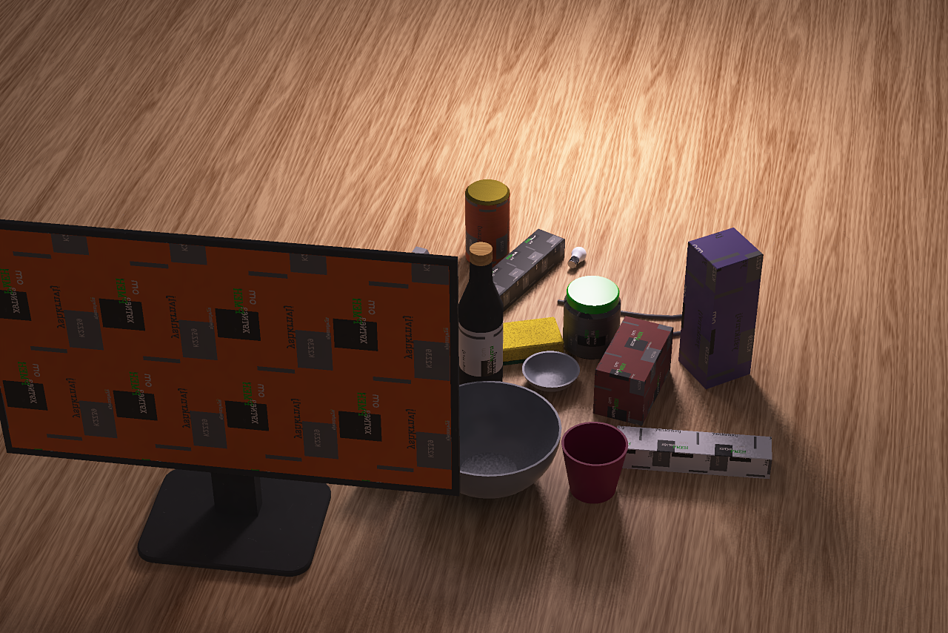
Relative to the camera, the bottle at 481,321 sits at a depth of 2.50 m.
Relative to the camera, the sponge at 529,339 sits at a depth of 2.64 m.
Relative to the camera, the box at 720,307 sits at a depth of 2.52 m.
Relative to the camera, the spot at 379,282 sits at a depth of 2.12 m.
